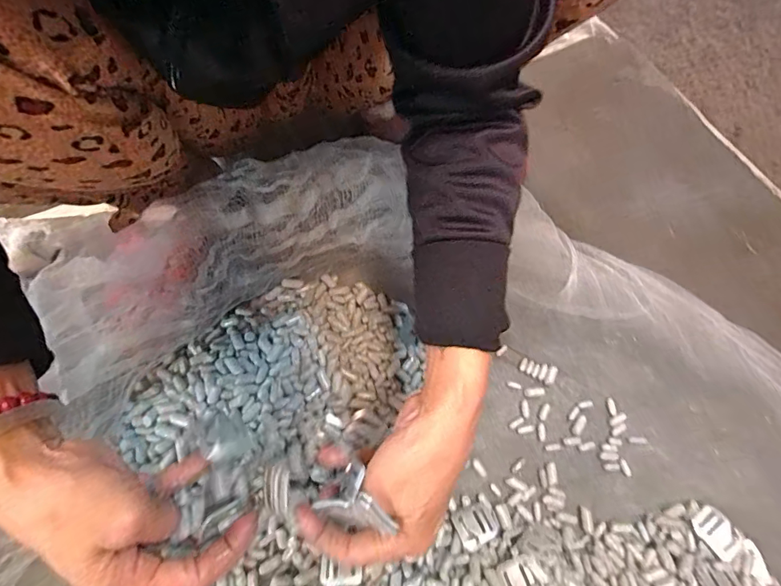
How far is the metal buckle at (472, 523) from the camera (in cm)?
37.9
